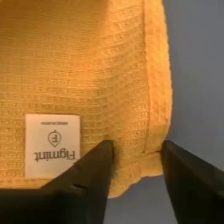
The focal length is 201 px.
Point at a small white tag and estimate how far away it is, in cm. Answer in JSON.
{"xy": [51, 146], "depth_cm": 9.6}
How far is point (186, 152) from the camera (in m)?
0.088
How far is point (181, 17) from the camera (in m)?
0.100
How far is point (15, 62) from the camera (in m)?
0.094
